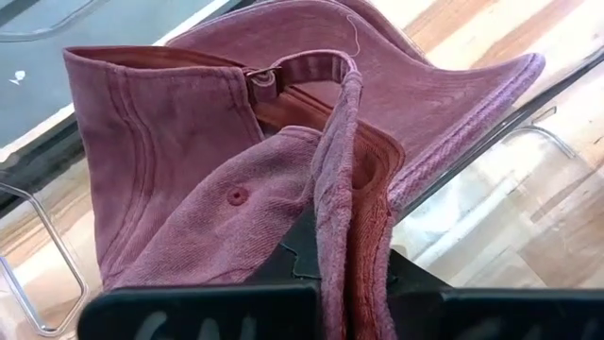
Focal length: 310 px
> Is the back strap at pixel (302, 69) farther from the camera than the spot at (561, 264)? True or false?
false
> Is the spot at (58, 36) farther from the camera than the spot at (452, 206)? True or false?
true
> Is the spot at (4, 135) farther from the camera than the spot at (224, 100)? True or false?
true
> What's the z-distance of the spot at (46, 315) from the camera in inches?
7.9 in
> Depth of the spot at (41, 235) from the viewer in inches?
8.4 in
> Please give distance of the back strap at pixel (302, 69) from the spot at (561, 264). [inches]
8.1 in
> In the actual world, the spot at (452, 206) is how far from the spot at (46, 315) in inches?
11.1 in
